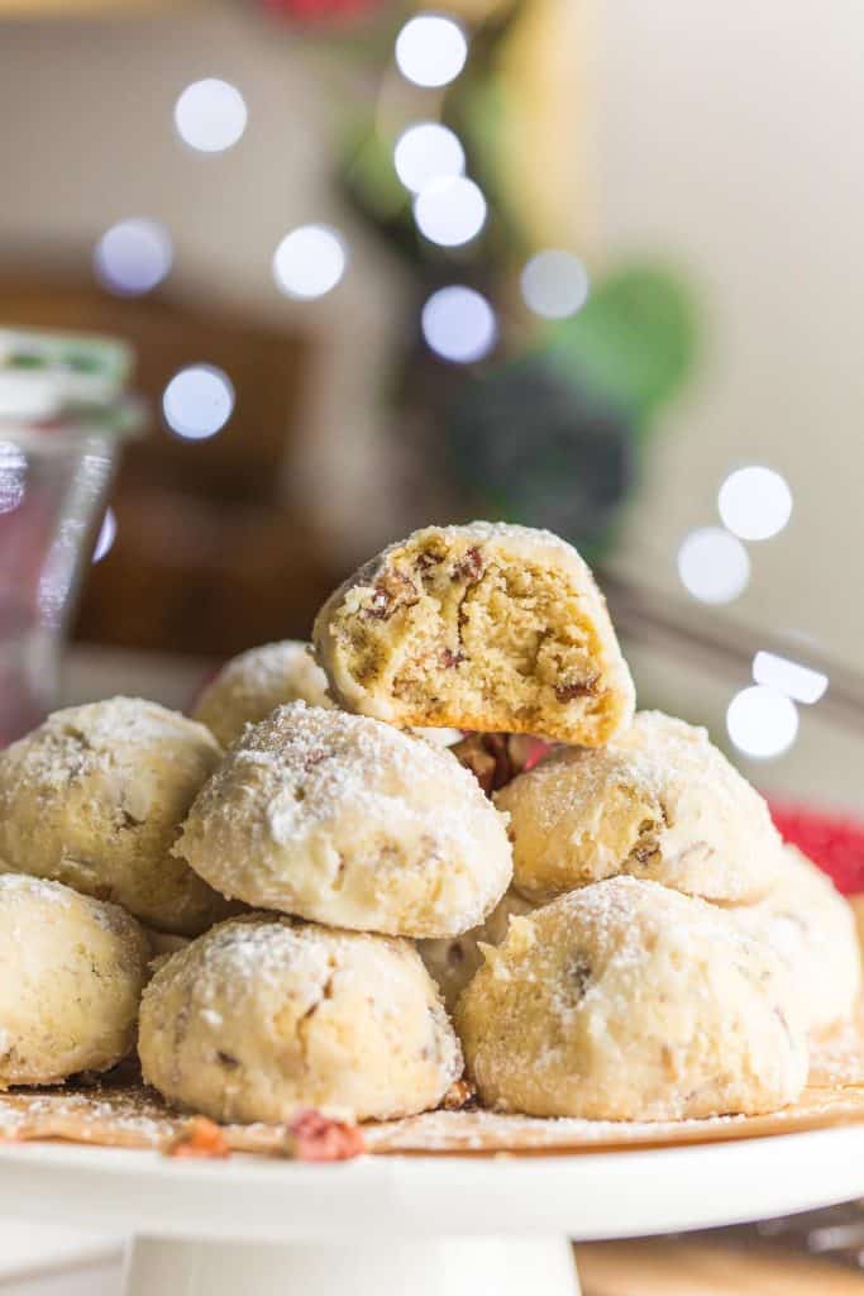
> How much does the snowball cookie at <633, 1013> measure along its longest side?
40 mm.
